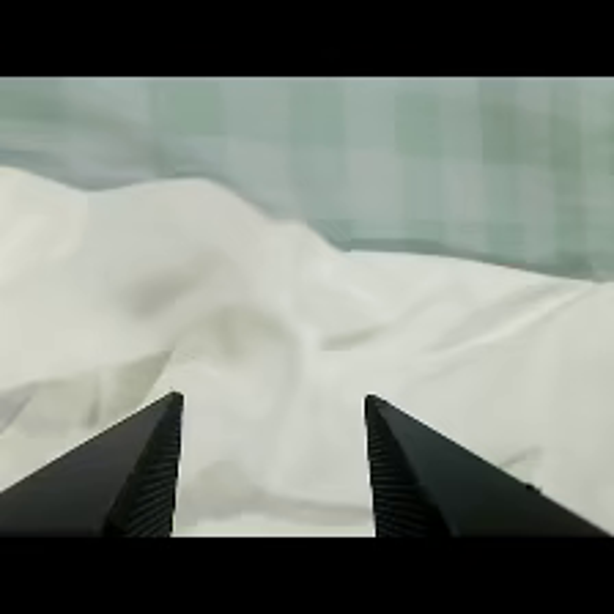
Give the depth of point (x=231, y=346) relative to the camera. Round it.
~33 cm
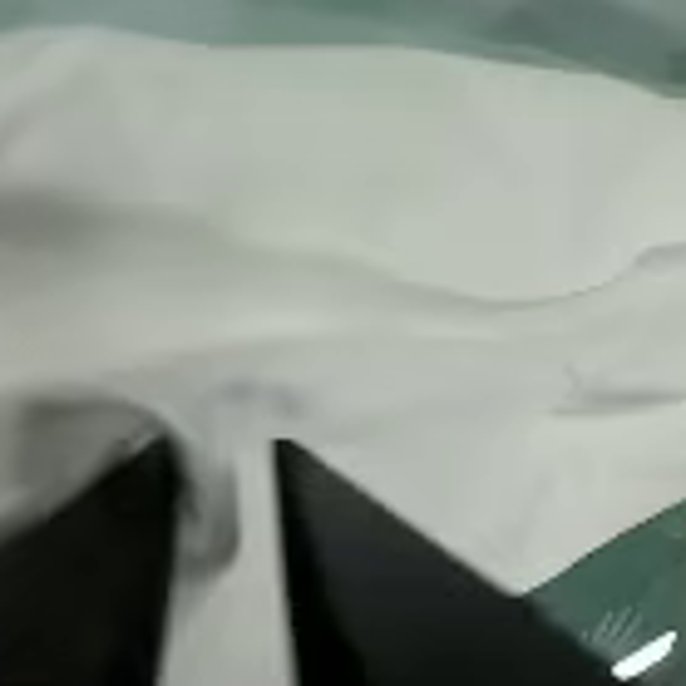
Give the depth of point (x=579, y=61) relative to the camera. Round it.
~28 cm
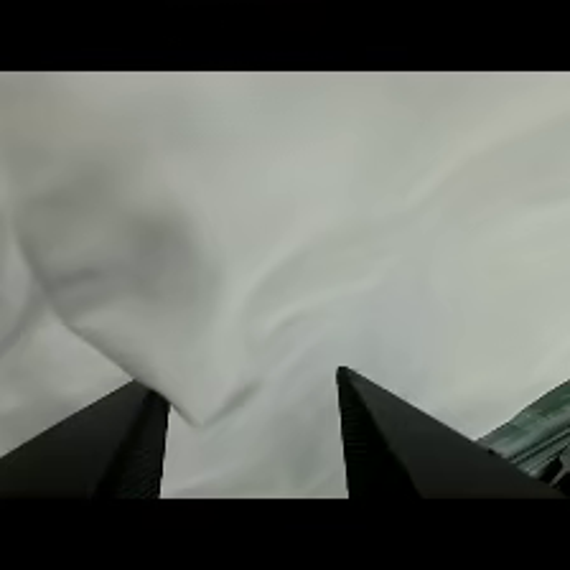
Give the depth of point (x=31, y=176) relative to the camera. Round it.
~15 cm
